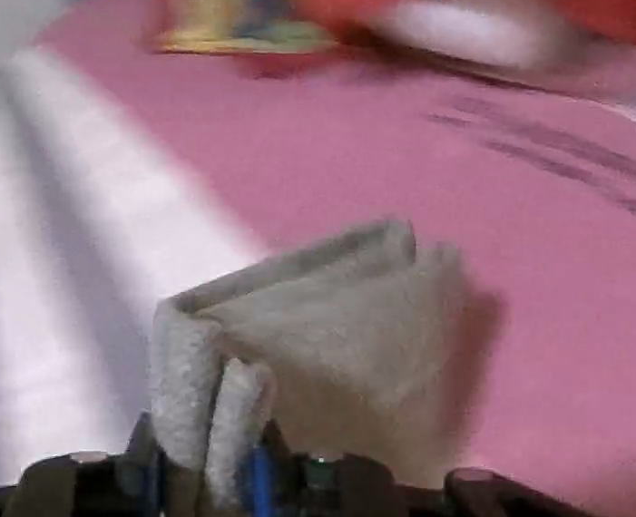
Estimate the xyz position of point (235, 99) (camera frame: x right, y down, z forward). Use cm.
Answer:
(-6.2, -12.4, 51.8)

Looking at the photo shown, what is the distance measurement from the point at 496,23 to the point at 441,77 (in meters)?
0.058

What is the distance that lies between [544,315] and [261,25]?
1.357 feet

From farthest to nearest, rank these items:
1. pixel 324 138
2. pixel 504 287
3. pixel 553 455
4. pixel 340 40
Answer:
pixel 340 40, pixel 324 138, pixel 504 287, pixel 553 455

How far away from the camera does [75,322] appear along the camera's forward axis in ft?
1.221

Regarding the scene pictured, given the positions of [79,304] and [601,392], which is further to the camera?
[79,304]

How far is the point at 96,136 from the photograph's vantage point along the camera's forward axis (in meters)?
0.580

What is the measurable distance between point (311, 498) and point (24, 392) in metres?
0.291

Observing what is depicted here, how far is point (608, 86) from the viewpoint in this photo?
35.2cm

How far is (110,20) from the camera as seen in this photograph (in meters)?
0.947

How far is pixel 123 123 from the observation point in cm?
57.2

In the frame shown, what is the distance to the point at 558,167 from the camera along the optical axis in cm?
32.0

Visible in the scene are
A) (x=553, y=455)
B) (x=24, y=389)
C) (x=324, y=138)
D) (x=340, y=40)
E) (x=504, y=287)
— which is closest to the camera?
(x=553, y=455)

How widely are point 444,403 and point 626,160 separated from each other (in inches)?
6.36

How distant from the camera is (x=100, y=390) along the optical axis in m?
0.319

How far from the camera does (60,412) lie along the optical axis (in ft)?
1.038

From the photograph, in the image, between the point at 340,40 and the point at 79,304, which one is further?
the point at 340,40

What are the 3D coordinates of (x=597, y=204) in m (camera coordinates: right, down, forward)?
(0.129, -0.025, 0.293)

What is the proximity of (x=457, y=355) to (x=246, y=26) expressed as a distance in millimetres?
435

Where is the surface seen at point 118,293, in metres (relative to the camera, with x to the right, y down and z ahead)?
(-0.113, 0.020, 0.376)

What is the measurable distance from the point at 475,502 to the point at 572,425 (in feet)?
0.489

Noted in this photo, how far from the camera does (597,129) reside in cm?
33.1

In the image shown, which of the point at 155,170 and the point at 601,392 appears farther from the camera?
the point at 155,170
